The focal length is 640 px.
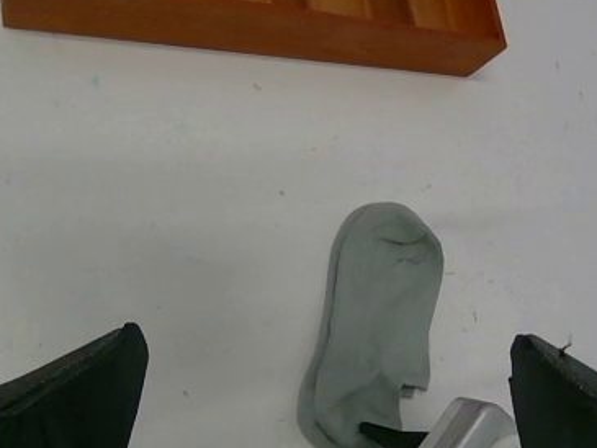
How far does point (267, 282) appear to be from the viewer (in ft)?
1.321

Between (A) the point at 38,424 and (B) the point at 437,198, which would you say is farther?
(B) the point at 437,198

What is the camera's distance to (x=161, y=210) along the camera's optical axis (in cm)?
38.7

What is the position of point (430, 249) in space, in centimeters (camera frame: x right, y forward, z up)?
(9.6, 45.8, -1.8)

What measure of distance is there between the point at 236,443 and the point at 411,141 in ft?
0.842

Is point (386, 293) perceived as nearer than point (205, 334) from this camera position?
No

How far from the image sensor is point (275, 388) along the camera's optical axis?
0.384 metres

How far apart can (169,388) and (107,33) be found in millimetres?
214

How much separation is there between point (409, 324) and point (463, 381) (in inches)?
2.35

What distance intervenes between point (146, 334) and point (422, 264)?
20.0 cm

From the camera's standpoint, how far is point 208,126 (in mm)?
418

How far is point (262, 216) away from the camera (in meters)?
0.415

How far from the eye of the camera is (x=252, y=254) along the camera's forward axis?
0.404 meters

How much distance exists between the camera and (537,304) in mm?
496

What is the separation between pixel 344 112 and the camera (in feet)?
1.535

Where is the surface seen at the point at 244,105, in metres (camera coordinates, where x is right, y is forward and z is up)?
(-0.035, 0.434, 0.078)

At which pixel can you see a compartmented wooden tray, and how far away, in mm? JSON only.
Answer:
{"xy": [239, 28], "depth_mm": 420}

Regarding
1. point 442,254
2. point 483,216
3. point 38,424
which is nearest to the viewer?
point 38,424
